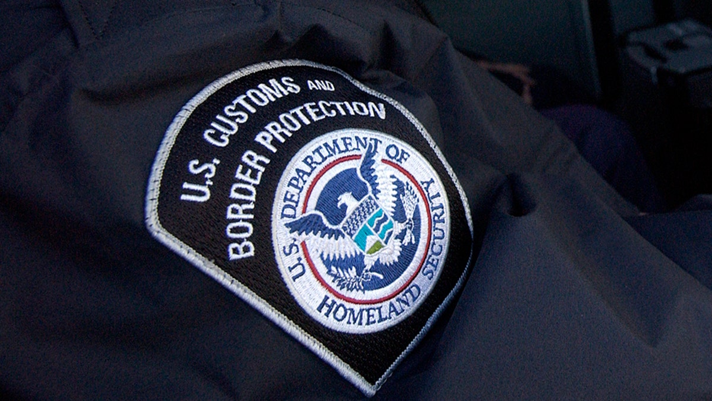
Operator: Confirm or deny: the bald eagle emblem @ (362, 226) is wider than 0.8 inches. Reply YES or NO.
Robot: YES
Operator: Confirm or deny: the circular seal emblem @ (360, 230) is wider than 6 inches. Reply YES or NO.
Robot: NO
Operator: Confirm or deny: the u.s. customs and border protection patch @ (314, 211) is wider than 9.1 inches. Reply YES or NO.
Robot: NO
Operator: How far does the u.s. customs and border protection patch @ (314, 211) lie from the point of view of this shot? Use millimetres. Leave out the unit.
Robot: 321
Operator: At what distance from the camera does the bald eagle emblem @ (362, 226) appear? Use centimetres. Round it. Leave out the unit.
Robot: 33
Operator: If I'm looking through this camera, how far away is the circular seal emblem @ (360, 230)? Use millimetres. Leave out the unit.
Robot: 328
